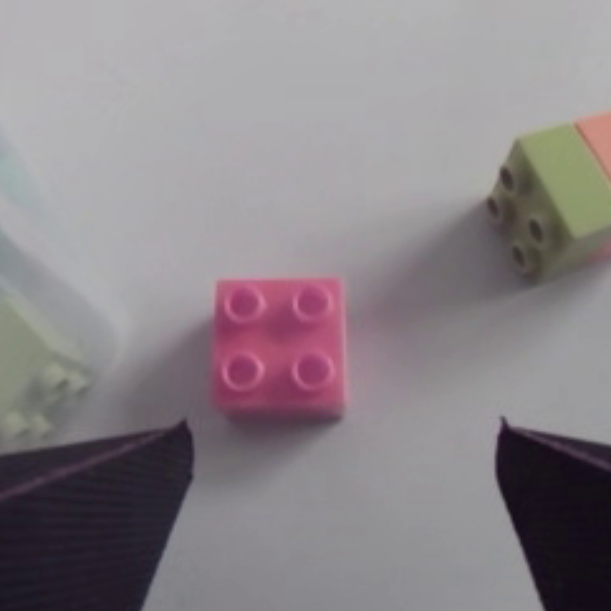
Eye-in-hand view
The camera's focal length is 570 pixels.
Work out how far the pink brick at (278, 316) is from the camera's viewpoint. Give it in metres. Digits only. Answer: 0.133
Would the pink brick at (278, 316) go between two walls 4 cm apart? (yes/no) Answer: yes
